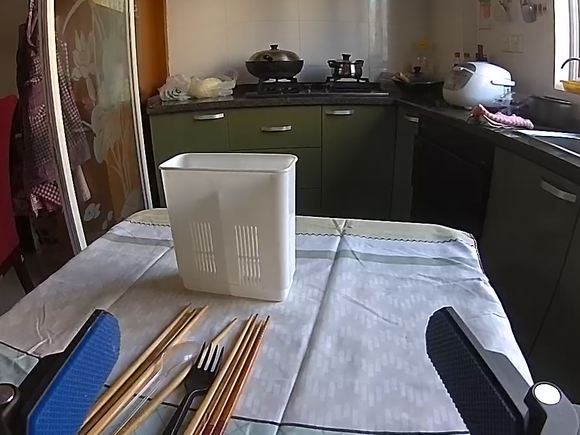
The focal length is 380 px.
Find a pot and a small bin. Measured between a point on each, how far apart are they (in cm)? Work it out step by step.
Pot: pixel (269, 65), depth ≈ 188.6 cm
Small bin: pixel (232, 203), depth ≈ 38.6 cm
Offset in the image plane ≈ 75.9 cm
Depth offset = 188.6 − 38.6 = 150.0 cm
Straight-line distance = √(offset in the image plane² + depth offset²) = √(75.9² + 150.0²) = 168.1 cm
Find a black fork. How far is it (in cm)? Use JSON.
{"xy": [201, 375], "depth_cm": 31.6}
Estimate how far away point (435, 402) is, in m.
0.270
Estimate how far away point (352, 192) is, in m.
2.008
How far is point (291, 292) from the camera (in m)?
0.442
